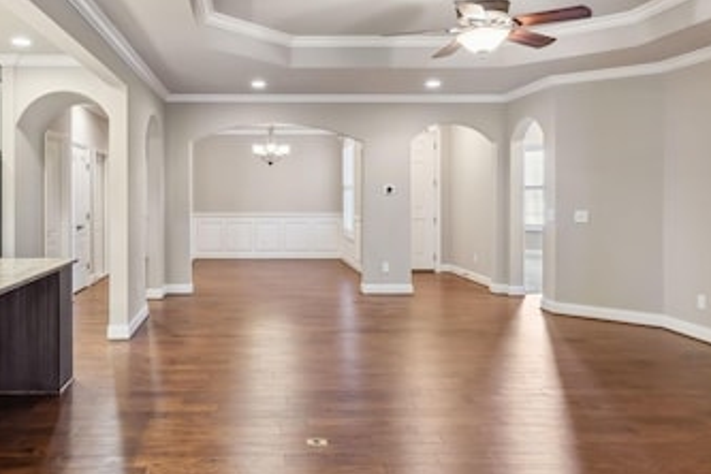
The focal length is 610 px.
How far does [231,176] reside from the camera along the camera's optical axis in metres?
12.1

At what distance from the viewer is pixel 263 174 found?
39.9 feet

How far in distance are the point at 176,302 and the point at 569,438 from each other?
5.01 meters

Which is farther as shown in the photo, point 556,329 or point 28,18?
point 556,329

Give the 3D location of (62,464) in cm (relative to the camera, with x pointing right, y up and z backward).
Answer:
(-148, -114, -296)

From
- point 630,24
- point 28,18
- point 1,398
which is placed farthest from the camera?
point 630,24

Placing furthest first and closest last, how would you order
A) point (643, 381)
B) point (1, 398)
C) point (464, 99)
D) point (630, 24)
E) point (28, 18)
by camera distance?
point (464, 99)
point (630, 24)
point (643, 381)
point (1, 398)
point (28, 18)

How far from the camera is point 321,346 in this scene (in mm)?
5513

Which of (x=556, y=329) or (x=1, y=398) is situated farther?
(x=556, y=329)

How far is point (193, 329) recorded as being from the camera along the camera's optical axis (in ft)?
19.5

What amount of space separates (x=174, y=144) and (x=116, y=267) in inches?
108

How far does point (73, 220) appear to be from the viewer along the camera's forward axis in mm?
7366

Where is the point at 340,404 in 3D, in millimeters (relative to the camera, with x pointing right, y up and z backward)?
(-131, -1066, -4064)

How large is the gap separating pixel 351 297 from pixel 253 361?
3.16m

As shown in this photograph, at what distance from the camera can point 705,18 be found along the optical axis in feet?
16.4

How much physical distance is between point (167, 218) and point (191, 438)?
495 cm

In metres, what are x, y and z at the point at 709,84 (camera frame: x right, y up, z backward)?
(3.07, 1.38, -5.99)

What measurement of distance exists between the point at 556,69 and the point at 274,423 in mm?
4865

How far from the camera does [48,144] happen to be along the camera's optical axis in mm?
6637

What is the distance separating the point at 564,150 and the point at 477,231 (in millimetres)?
2574

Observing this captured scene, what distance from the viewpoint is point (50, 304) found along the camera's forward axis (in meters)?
3.88

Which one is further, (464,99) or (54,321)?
(464,99)

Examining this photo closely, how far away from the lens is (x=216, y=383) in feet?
14.3
